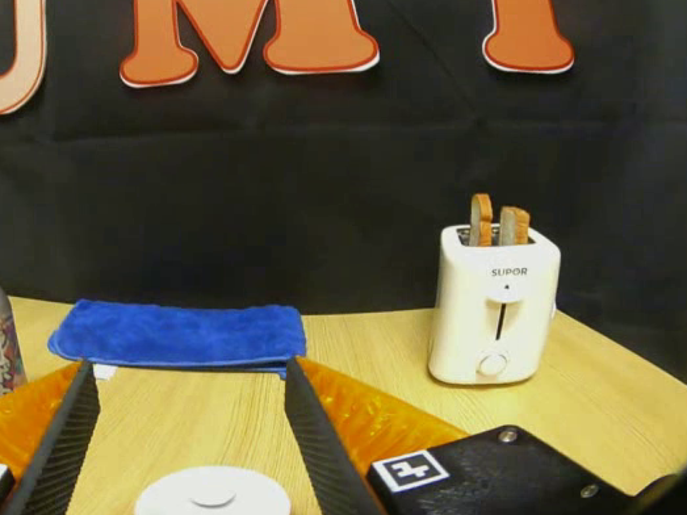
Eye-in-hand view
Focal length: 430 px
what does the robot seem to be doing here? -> Possibly a toaster or towel handling task
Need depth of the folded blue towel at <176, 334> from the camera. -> 51.4 centimetres
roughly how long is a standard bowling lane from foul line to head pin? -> It's about 60 feet, or roughly 18.3 meters.
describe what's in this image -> A gripper reaches over a light wooden table with a blue towel and a white toaster holding bread, in front of a black backdrop with large letters.
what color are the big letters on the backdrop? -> The letters are orange.
